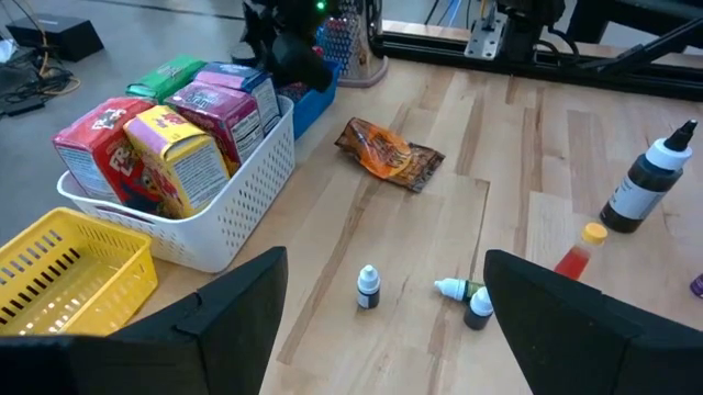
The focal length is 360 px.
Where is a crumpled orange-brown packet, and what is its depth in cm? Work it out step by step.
Pixel: (390, 154)
Endpoints: (341, 135), (432, 174)
Size in the image = sqrt((432 - 341)^2 + (174 - 135)^2) = 99 px
Real size: about 11.8 cm
Distance from the camera = focal length * real size / size in the image = 360 * 11.8 / 99 = 42.9 cm
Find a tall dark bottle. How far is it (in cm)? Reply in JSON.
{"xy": [648, 181], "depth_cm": 31.0}
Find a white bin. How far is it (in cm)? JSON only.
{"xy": [220, 219], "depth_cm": 30.0}
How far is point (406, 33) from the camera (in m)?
0.666
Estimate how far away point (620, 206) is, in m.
0.340
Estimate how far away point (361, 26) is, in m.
0.536
